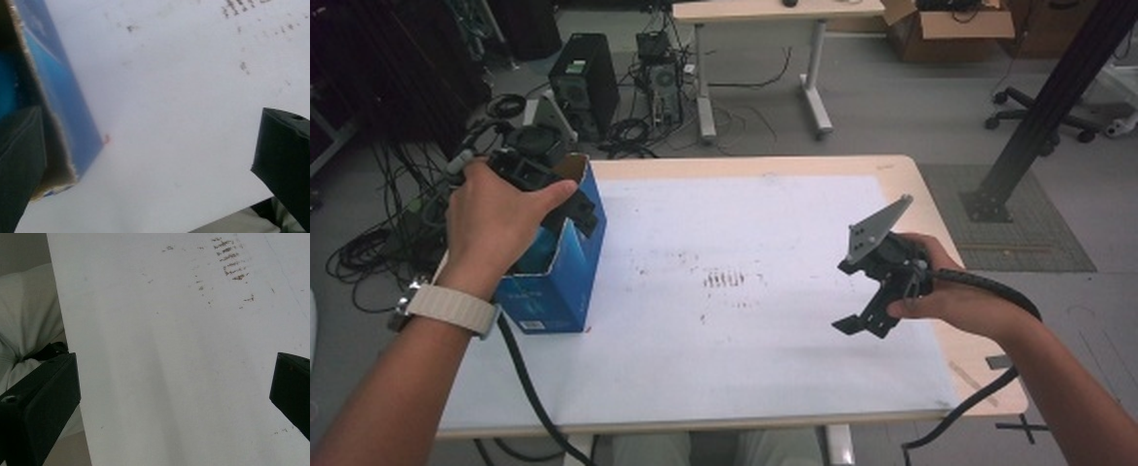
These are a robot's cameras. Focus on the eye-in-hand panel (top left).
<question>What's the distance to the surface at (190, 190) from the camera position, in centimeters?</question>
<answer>35.1 centimeters</answer>
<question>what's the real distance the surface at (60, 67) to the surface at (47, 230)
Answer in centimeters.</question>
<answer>20.9 centimeters</answer>
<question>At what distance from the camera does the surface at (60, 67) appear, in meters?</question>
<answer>0.250 meters</answer>
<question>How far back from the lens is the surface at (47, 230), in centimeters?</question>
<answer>33.4 centimeters</answer>
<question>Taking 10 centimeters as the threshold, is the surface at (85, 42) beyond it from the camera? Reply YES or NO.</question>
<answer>YES</answer>
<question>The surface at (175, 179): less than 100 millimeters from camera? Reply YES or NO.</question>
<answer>NO</answer>
